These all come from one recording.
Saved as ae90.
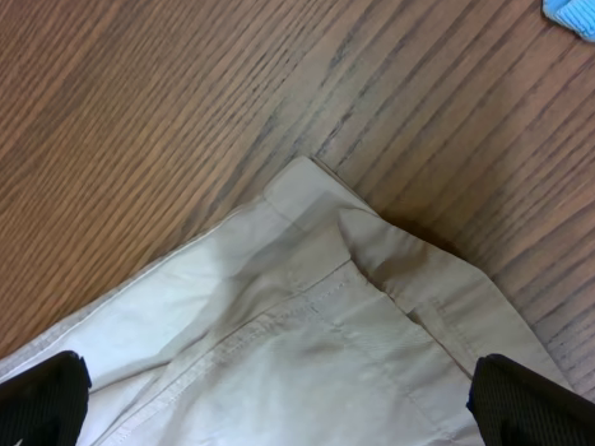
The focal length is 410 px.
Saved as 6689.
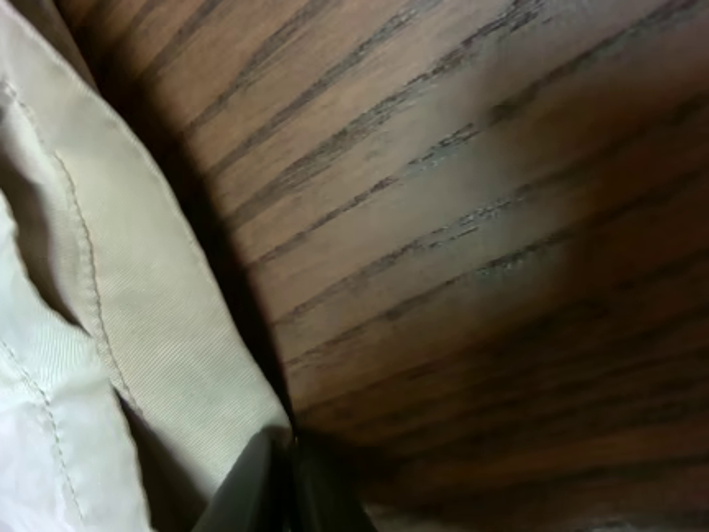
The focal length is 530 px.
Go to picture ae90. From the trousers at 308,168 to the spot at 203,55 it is 7.4 cm.
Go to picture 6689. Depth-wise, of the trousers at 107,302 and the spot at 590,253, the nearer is the spot at 590,253.
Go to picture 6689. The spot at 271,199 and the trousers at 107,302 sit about 4.7 cm from each other.
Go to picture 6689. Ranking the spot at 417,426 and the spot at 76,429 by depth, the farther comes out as the spot at 76,429.
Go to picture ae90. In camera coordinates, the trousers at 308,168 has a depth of 19.3 cm.
